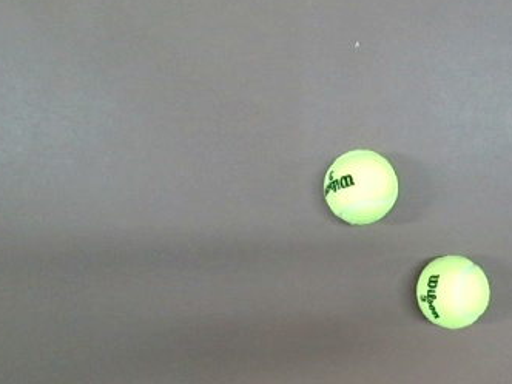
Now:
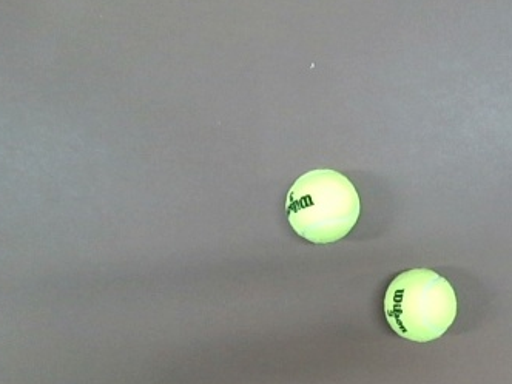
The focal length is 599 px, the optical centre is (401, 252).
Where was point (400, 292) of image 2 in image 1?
[434, 277]
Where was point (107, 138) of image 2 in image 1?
[144, 106]
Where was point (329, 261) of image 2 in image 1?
[364, 243]
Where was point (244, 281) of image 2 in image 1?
[275, 259]
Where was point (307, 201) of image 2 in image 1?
[348, 181]
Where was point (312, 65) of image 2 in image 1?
[357, 44]
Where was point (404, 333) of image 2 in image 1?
[436, 320]
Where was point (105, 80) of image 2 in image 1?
[145, 48]
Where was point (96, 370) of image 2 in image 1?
[121, 341]
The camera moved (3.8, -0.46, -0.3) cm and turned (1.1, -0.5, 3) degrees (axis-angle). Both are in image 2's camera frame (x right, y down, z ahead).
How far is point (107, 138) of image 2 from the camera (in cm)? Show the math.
In image 1: (144, 106)
Lens distortion: small
Without the rotation = (144, 106) rotated by (-1.1, 0.5, -3) degrees = (144, 132)
Parallax in x = 144 − 107 = 37 px
Pixels from centre = 144 − 401 = -257 px
Depth = (focal length × move right − pixels from centre × move ahead) / parallax = (599 × 3.8 − (-257) × (-0.3)) / 37 = (2276.2 − 77.1) / 37 = 2199.1 / 37 = 59.4 cm
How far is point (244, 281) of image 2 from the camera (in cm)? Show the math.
In image 1: (275, 259)
Lens distortion: small
Without the rotation = (275, 259) rotated by (-1.1, 0.5, -3) degrees = (281, 277)
Parallax in x = 281 − 244 = 37 px
Pixels from centre = 281 − 401 = -120 px
Depth = (focal length × move right − pixels from centre × move ahead) / parallax = (599 × 3.8 − (-120) × (-0.3)) / 37 = (2276.2 − 36) / 37 = 2240.2 / 37 = 60.5 cm
